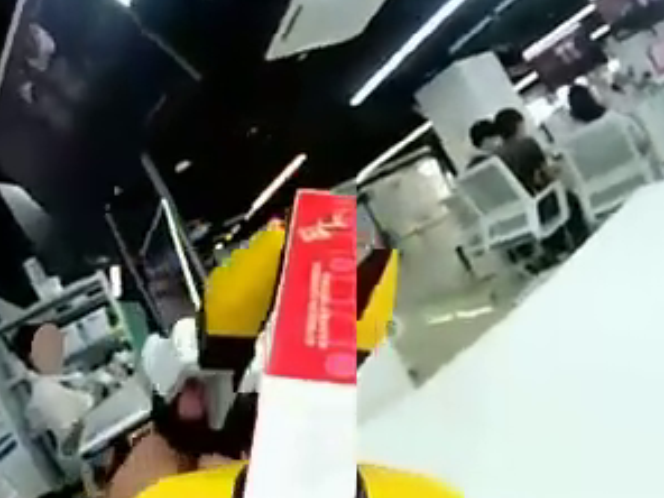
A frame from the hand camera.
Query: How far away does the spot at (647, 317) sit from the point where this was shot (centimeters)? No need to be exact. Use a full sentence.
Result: The distance from the camera to the spot at (647, 317) is 42 cm.
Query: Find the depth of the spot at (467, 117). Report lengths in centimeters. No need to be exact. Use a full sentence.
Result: The spot at (467, 117) lies at roughly 497 cm from the camera.
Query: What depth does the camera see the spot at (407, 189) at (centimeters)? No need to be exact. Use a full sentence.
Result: Along the camera's viewing axis, the spot at (407, 189) is 520 cm out.
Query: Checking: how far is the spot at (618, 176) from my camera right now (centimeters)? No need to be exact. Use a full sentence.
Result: The spot at (618, 176) appears at a camera distance of 233 cm.
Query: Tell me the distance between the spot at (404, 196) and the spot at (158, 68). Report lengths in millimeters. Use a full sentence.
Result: The spot at (404, 196) and the spot at (158, 68) sit about 4707 mm from each other.
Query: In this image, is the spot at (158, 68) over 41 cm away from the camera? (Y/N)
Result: Y
